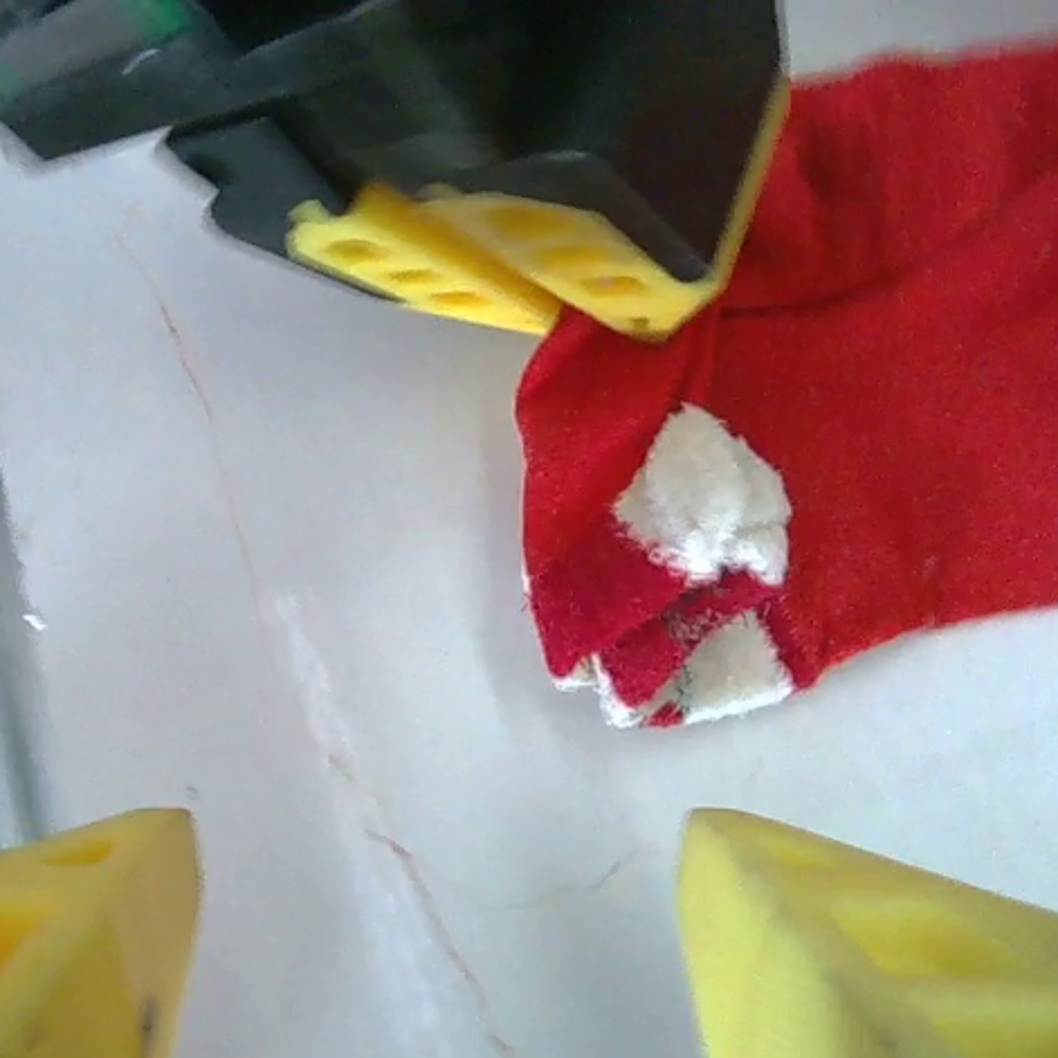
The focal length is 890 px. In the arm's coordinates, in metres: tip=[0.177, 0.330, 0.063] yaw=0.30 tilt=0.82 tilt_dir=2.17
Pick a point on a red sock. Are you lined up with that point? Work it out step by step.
Red sock: at (879, 382)
Where the gripper would land if lowered vertically: (536, 843)
Error right in the picture ≈ 0.059 m
Error up in the picture ≈ 0.072 m
Picture right, in the arm's axes = (cos(yaw), sin(yaw)) = (cos(0.30), sin(0.30)) = (0.955, 0.296)
Picture up, in the arm's axes = (-sin(yaw), cos(yaw)) = (-0.296, 0.955)
Move = error right × picture right + error up × picture up = 0.059 × (0.955, 0.296) + 0.072 × (-0.296, 0.955) = (0.035, 0.086) m
Target = tip + move = (0.177, 0.330) + (0.035, 0.086) = (0.212, 0.416) m
Distance to move = √(0.035² + 0.086²) = 0.093 m
Lined up (within 0.02 m)? 0.093 ≥ 0.02, so no
